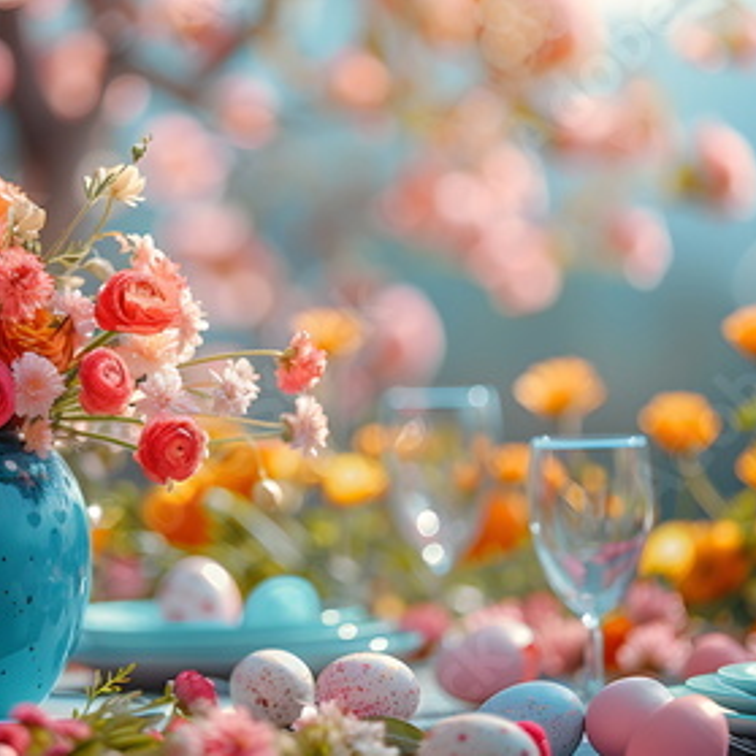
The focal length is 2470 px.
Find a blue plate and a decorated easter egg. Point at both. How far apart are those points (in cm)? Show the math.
Blue plate: pixel (223, 640), depth ≈ 164.0 cm
Decorated easter egg: pixel (486, 662), depth ≈ 154.1 cm
Gap in the image plane ≈ 16.6 cm
Depth gap = 164.0 - 154.1 = 9.9 cm
Straight-line distance = √(gap in the image plane² + depth gap²) = √(16.6² + 9.9²) = 19.3 cm
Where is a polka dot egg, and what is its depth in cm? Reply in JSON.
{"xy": [369, 686], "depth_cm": 136.5}
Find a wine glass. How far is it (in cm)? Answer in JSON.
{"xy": [592, 524], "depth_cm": 151.8}
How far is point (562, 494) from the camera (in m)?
1.524
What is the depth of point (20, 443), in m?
1.369
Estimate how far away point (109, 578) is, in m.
2.099
